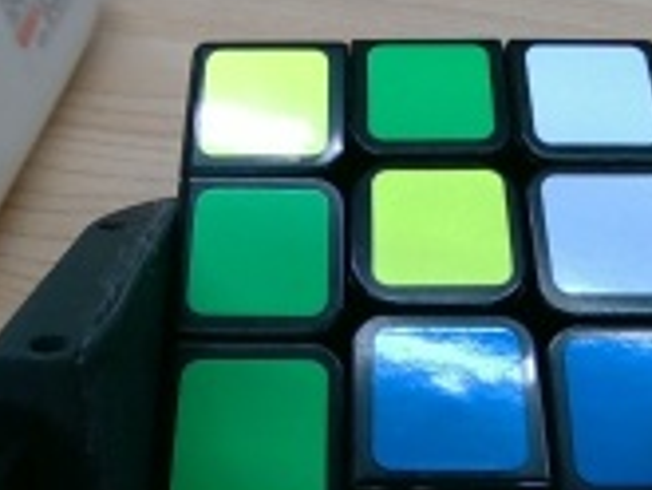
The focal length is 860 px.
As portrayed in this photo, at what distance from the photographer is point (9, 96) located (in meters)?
0.18

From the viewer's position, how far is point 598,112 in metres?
0.10

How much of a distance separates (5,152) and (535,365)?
0.456 feet

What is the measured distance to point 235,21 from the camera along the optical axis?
0.23 m

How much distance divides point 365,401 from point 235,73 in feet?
0.15

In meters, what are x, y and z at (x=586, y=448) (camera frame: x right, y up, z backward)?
(0.025, -0.019, -0.080)

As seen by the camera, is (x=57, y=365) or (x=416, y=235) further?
(x=416, y=235)

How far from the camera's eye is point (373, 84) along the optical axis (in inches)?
3.99

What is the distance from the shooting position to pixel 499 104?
99 millimetres

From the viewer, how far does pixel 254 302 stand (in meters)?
0.09

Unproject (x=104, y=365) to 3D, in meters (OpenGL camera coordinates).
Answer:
(-0.018, -0.010, -0.071)

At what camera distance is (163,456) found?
0.274 feet

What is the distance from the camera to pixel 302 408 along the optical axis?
3.32 inches

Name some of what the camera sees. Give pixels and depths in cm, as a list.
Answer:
- puzzle cube (440, 282): 8.9 cm
